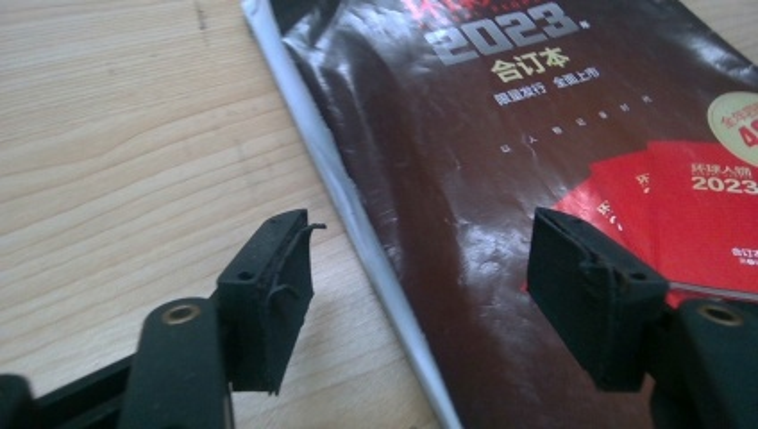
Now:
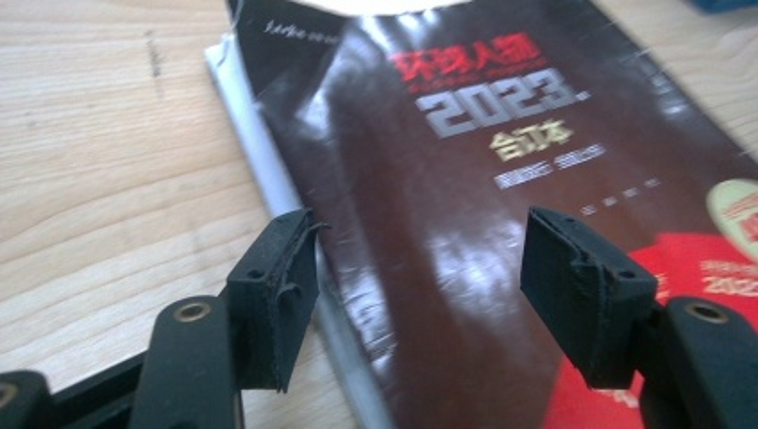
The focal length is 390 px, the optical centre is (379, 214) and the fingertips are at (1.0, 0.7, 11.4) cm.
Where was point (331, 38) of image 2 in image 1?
out of view
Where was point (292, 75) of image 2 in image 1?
[313, 18]
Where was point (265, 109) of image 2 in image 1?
[292, 50]
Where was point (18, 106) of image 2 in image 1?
[100, 58]
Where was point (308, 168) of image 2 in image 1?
[330, 96]
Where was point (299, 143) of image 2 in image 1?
[322, 75]
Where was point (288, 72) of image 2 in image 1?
[310, 15]
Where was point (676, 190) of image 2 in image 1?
[673, 103]
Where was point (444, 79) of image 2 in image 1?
[451, 16]
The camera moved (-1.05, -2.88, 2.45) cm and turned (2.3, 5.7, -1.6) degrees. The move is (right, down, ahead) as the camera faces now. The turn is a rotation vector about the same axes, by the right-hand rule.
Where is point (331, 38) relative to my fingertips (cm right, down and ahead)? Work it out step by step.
In image 1: out of view, so can't triangulate
Estimated depth ≈ 17.1 cm
Right of the camera = (x - centre x) · depth / focal length = (331 - 379) · 17.1 / 390 = -2.1 cm
Down from the camera = (y - centre y) · depth / focal length = (38 - 214) · 17.1 / 390 = -7.7 cm
Offset = (right, down, depth) - fingertips = (-2.1, -7.7, 17.1) - (1.0, 0.7, 11.4) = (-3.1, -8.4, 5.7) cm
Between the fingers? no
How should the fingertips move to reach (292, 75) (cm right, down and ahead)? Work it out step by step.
In image 1: (313, 18)
Lens distortion: small
Without the rotation = (313, 18) rotated by (-2.3, -5.7, 1.6) degrees = (279, 31)
Parallax in y = 31 - 75 = -44 px
Pixels from centre = 31 - 214 = -183 px
Depth = (focal length · move down - pixels from centre · move ahead) / parallax = (390 · (-2.88) - (-183) · 2.45) / (-44) = (-1123.2 - (-448.35)) / (-44) = -674.85 / (-44) = 15.3 cm
Right of the camera = (x - centre x) · depth / focal length = (292 - 379) · 15.3 / 390 = -3.4 cm
Down from the camera = (y - centre y) · depth / focal length = (75 - 214) · 15.3 / 390 = -5.5 cm
Offset = (right, down, depth) - fingertips = (-3.4, -5.5, 15.3) - (1.0, 0.7, 11.4) = (-4.4, -6.2, 3.9) cm
Between the fingers? no
